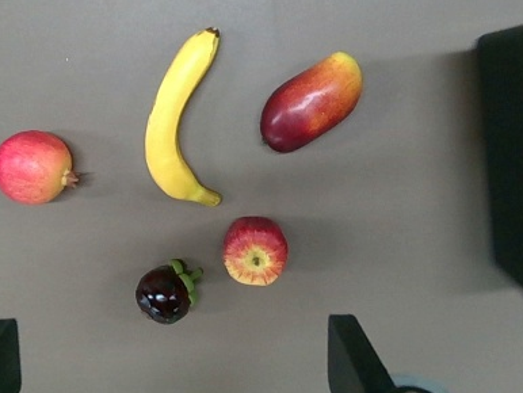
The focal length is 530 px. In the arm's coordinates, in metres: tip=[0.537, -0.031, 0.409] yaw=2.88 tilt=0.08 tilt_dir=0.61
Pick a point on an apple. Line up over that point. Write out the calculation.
Apple: at (256, 250)
Where the gripper would land: (221, 129)
Error right in the picture: about 0.037 m
Error up in the picture: about -0.118 m
Picture right, in the arm's axes = (cos(yaw), sin(yaw)) = (cos(2.88), sin(2.88)) = (-0.966, 0.259)
Picture up, in the arm's axes = (-sin(yaw), cos(yaw)) = (-0.259, -0.966)
Move = error right * picture right + error up * picture up = 0.037 * (-0.966, 0.259) + (-0.118) * (-0.259, -0.966) = (-0.005, 0.124) m
Goal = tip + move = (0.537, -0.031) + (-0.005, 0.124) = (0.532, 0.093) m
Length of the move = sqrt((-0.005)^2 + 0.124^2) = 0.124 m
Lined up already (within 0.02 m)? 0.124 >= 0.02, so no
